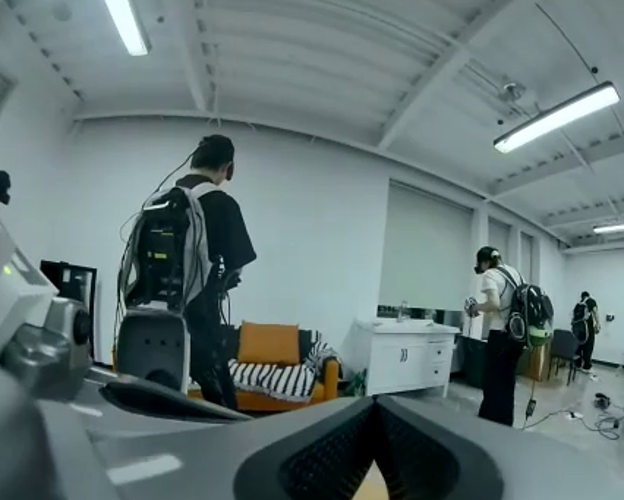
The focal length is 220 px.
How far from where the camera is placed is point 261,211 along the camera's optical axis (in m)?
2.368

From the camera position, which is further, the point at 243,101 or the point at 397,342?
the point at 243,101

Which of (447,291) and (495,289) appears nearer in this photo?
(495,289)

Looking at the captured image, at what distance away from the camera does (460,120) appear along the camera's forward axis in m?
1.791

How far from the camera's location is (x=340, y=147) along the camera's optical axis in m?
2.572

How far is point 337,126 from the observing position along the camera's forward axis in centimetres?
235.8

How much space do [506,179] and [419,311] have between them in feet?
7.411

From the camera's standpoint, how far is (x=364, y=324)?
196.4 cm

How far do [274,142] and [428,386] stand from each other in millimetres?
3078

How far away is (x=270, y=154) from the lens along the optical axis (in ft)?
8.131

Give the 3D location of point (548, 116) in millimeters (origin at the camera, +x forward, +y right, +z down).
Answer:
(973, 1625, -1130)

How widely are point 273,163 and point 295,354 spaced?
6.388 feet

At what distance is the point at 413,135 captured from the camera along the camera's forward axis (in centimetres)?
224.5

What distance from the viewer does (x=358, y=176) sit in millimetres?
2539

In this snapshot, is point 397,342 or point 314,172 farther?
point 314,172

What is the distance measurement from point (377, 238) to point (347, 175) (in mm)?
798

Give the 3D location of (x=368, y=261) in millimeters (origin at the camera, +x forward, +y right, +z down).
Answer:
(2376, 607, 120)

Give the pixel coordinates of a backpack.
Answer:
[191, 269]
